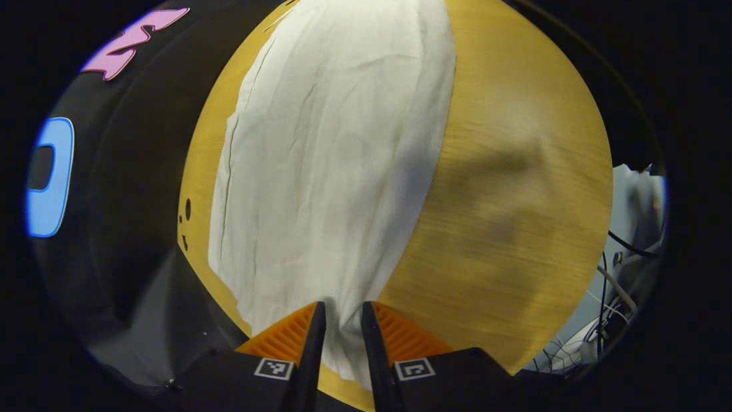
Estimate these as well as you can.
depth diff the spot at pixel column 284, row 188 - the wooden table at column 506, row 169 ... 8.1 cm
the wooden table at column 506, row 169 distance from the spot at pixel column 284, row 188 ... 17.0 cm
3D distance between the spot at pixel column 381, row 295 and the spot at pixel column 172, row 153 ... 61.5 cm
